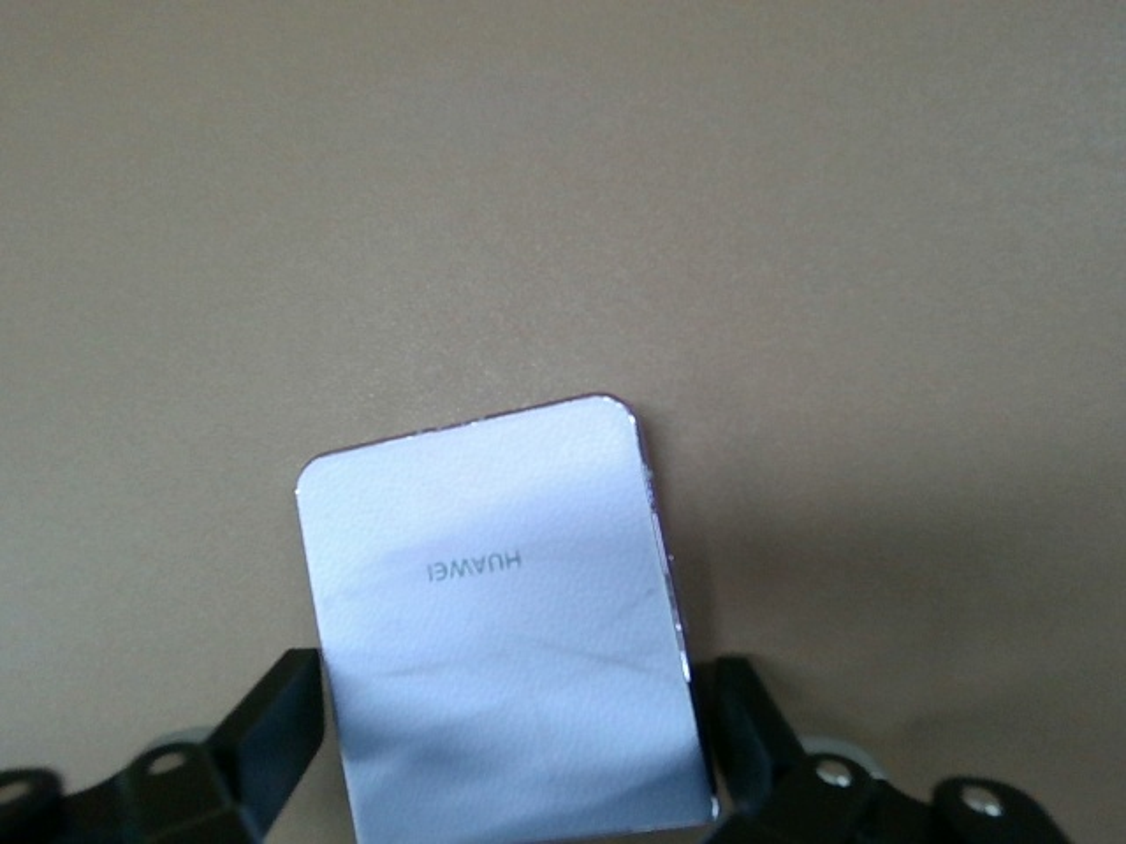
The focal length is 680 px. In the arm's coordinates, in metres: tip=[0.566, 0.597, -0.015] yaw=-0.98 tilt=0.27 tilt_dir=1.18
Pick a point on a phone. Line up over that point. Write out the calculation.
Phone: pixel (504, 642)
Going straight down, the gripper lands at: (522, 672)
Error right in the picture ≈ 0.003 m
Error up in the picture ≈ 0.013 m
Picture right, in the arm's axes = (cos(yaw), sin(yaw)) = (cos(-0.98), sin(-0.98)) = (0.557, -0.830)
Picture up, in the arm's axes = (-sin(yaw), cos(yaw)) = (0.830, 0.557)
Move = error right × picture right + error up × picture up = 0.003 × (0.557, -0.830) + 0.013 × (0.830, 0.557) = (0.012, 0.005) m
Target = tip + move = (0.566, 0.597) + (0.012, 0.005) = (0.578, 0.602) m
Length of the move = √(0.012² + 0.005²) = 0.013 m
Lined up before moving (within 0.02 m)? 0.013 < 0.02, so yes
